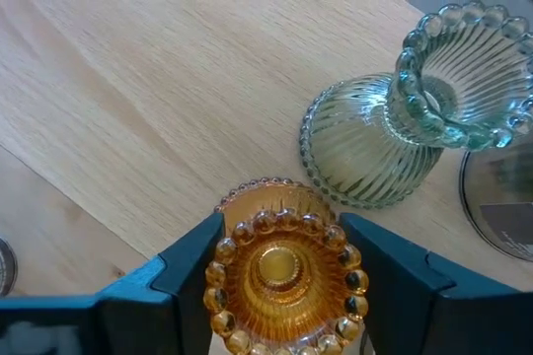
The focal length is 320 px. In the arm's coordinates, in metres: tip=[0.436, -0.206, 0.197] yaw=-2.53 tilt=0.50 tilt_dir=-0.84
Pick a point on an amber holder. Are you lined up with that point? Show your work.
Amber holder: pixel (286, 281)
Going straight down, the gripper lands at: (289, 230)
Offset right in the image: about -0.001 m
Offset up in the image: about -0.012 m
Image right, in the arm's axes = (cos(yaw), sin(yaw)) = (cos(-2.53), sin(-2.53)) = (-0.819, -0.574)
Image up, in the arm's axes = (-sin(yaw), cos(yaw)) = (0.574, -0.819)
Move = offset right * image right + offset up * image up = -0.001 * (-0.819, -0.574) + (-0.012) * (0.574, -0.819) = (-0.006, 0.010) m
Target = tip + move = (0.436, -0.206) + (-0.006, 0.010) = (0.430, -0.196) m
Distance to move = sqrt((-0.006)^2 + 0.010^2) = 0.012 m
Lined up (within 0.02 m)? 0.012 < 0.02, so yes
